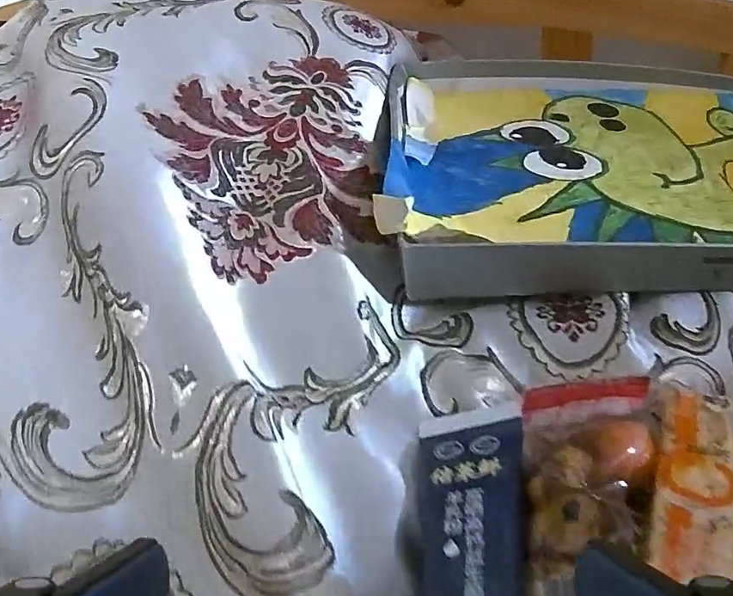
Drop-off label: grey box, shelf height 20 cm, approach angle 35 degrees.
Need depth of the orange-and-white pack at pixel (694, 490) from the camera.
21 centimetres

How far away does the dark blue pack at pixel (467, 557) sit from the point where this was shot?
20 centimetres

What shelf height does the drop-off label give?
20 cm

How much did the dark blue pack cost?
Can't tell from the photo.

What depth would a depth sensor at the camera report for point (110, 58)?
37 centimetres

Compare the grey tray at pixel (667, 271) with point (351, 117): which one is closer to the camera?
the grey tray at pixel (667, 271)

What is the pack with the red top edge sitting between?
It is between the dark blue pack and the orange-and-white pack.

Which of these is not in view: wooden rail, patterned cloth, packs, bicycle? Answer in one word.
Bicycle

